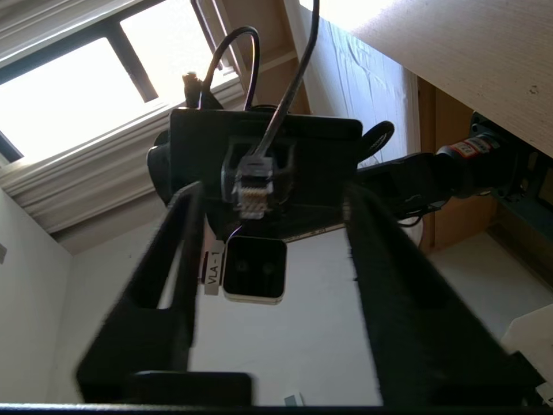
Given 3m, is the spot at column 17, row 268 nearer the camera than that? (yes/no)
Yes
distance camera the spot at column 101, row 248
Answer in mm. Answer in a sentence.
Looking through the camera, the spot at column 101, row 248 is about 2817mm away.
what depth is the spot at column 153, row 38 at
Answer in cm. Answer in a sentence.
In this image, the depth of the spot at column 153, row 38 is roughly 225.7cm.
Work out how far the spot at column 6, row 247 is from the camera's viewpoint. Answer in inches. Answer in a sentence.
From the viewpoint of this photo, the spot at column 6, row 247 is 87.1in away.
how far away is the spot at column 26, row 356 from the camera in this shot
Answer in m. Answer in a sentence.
From the lens, the spot at column 26, row 356 is about 1.996m away.
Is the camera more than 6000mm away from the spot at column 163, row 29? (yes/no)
No
